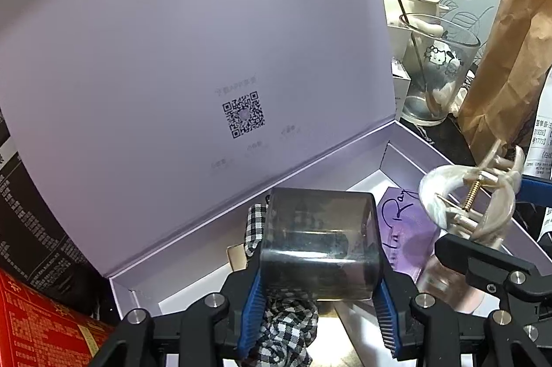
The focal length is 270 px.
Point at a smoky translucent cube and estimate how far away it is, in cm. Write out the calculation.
Position in the image: (322, 243)
Edges: (262, 242), (382, 248)
Span in the image = √((382 - 262)² + (248 - 242)²) = 120 px
True span ≈ 4.6 cm
Distance from the camera = focal length · true span / span in the image = 270 · 4.6 / 120 = 10.3 cm
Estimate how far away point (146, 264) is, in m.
0.119
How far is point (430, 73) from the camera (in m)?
0.232
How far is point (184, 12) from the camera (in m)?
0.087
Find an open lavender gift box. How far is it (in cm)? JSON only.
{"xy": [410, 143], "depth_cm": 18.9}
